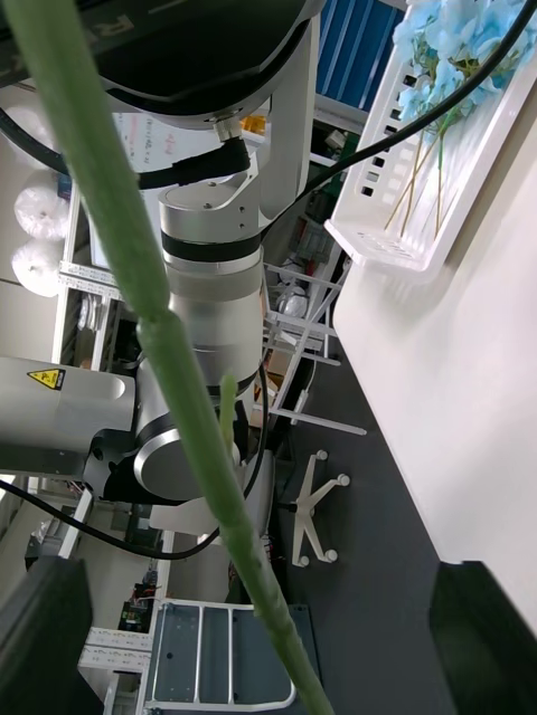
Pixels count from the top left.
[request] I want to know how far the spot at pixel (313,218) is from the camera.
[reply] Roughly 10 ft.
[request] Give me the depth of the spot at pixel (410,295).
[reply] Estimated at 2 ft.
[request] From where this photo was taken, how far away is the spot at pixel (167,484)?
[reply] Roughly 1 ft from the viewpoint.
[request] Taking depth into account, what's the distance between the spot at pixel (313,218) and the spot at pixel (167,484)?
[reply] roughly 10 ft
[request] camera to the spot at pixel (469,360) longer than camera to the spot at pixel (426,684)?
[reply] No.
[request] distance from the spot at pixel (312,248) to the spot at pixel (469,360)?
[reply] Somewhere around 9 ft.
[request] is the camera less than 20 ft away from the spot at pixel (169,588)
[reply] Yes.
